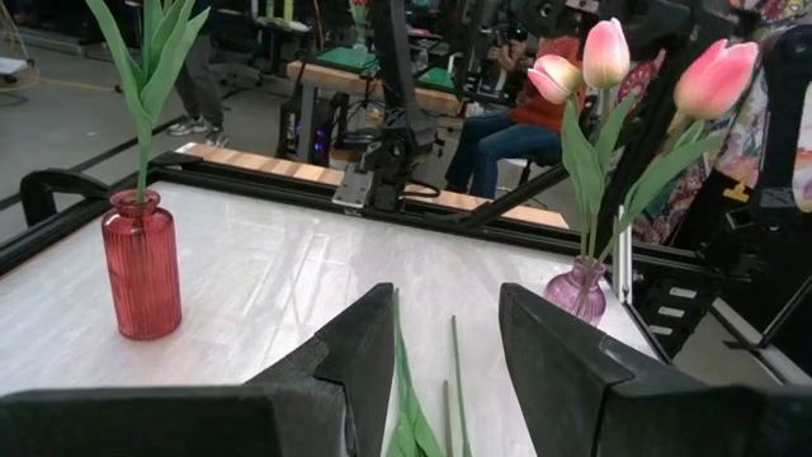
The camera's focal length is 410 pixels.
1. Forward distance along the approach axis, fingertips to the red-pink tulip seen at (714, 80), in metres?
0.169 metres.
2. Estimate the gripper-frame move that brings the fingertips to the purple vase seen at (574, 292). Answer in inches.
Right 5.9 inches, then down 5.4 inches, then forward 10.3 inches.
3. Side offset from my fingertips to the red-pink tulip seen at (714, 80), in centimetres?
Right 17.5 centimetres.
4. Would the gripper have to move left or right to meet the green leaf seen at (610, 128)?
Right.
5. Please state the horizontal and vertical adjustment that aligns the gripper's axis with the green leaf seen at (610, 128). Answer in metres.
Right 0.143 metres, then up 0.023 metres.
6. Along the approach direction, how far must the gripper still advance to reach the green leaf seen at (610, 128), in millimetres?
227 millimetres.
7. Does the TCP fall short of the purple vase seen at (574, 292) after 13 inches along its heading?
No.
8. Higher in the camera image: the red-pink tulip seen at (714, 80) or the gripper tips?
The red-pink tulip seen at (714, 80).
